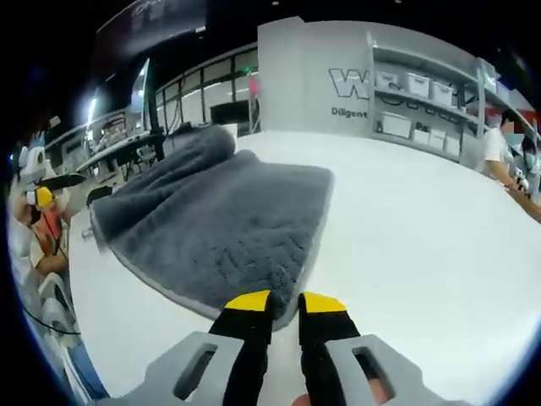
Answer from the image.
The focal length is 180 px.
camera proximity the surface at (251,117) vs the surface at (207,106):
the surface at (251,117)
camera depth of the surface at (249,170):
0.3 metres
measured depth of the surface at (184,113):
3.8 metres
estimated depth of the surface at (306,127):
2.5 metres
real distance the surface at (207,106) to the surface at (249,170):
4.2 metres
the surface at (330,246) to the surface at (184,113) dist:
5.2 metres
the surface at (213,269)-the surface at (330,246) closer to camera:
the surface at (213,269)
